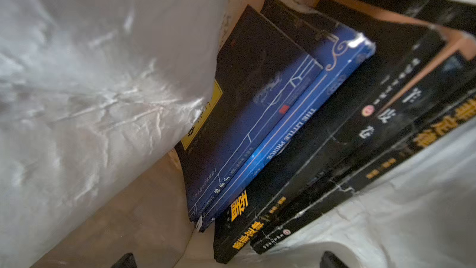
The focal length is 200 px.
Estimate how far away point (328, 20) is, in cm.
13.5
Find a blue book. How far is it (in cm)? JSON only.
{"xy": [266, 70], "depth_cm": 17.0}
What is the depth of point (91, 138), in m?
0.10
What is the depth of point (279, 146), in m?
0.15
